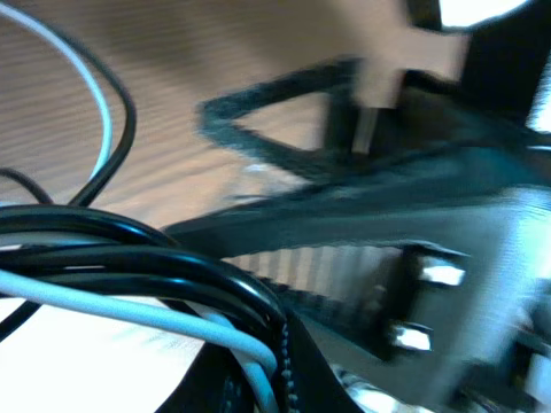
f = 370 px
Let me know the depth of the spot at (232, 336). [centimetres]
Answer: Roughly 7.2 cm.
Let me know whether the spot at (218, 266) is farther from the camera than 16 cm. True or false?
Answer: False.
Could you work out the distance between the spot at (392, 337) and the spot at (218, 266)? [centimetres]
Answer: Roughly 4.7 cm.
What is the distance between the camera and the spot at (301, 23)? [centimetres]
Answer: Roughly 35.6 cm.
